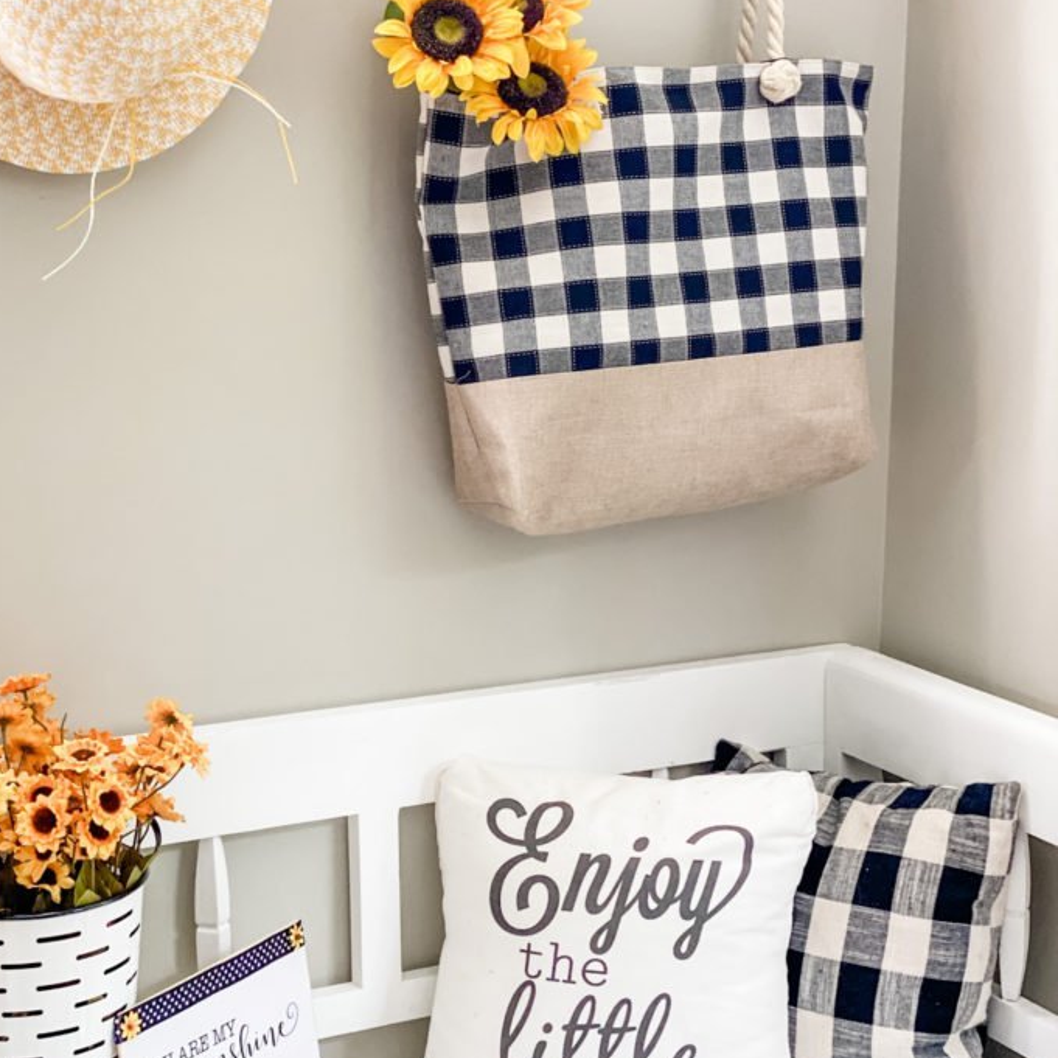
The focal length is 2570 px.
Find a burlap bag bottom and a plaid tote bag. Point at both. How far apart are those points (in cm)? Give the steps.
Burlap bag bottom: at (659, 438), depth ≈ 250.9 cm
Plaid tote bag: at (653, 266), depth ≈ 248.9 cm
Gap across the image ≈ 16.6 cm
Depth gap = 250.9 - 248.9 = 2.0 cm
Distance = sqrt(gap across the image^2 + depth gap^2) = sqrt(16.6^2 + 2.0^2) = 16.7 cm
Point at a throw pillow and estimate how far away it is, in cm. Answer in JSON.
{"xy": [616, 988], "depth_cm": 245.6}
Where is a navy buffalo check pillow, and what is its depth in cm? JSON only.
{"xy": [897, 977], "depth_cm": 247.5}
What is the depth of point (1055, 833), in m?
2.47
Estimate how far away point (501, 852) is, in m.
2.49
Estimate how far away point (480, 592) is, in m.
2.61
